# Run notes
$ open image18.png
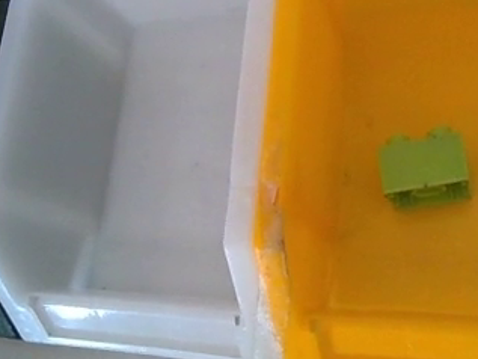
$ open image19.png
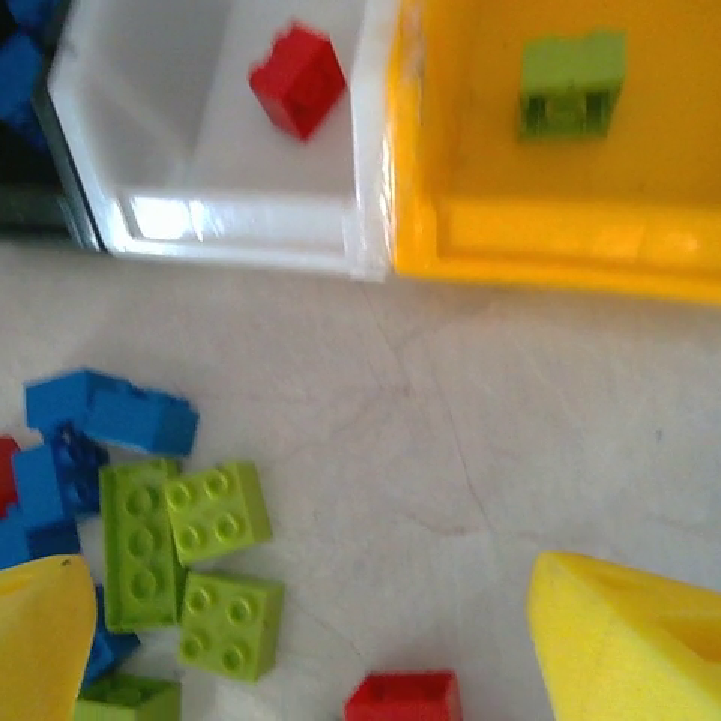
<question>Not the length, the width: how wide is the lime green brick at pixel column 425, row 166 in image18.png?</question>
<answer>Somewhere near 33 millimeters.</answer>
